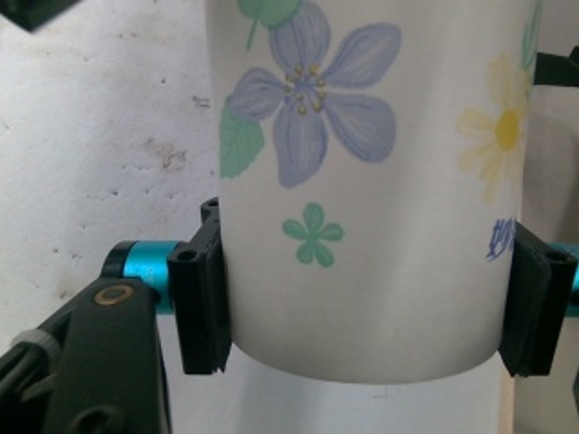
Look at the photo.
The photo places the spot at pixel (x=185, y=51) at a depth of 20.2 centimeters.
The range offset of the spot at pixel (x=169, y=248) beyond the spot at pixel (x=254, y=147) is 2.1 centimeters.
Checking the spot at pixel (x=55, y=49) against the spot at pixel (x=444, y=311), the farther from the camera turns out to be the spot at pixel (x=55, y=49).
